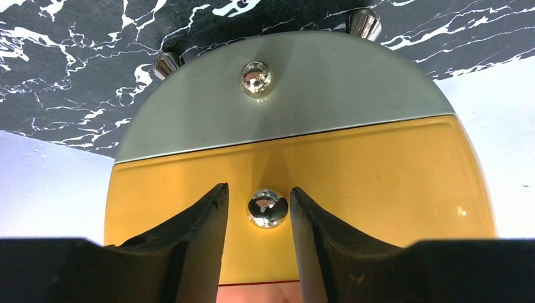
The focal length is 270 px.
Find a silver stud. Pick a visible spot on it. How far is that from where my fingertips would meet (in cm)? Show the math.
Where the fingertips would meet: at (258, 186), depth ≈ 14.9 cm
Silver stud: at (268, 204), depth ≈ 14.4 cm
Forward = object depth - fingertip depth = 14.4 - 14.9 = -0.5 cm
Right of the fingertips ≈ 0.5 cm
Down from the fingertips ≈ 0.9 cm
Total distance = √(forward² + right² + down²) = √((-0.5)² + 0.5² + 0.9²) = 1.1 cm
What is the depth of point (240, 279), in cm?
14.8
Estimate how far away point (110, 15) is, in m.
0.182
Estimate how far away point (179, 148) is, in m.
0.172
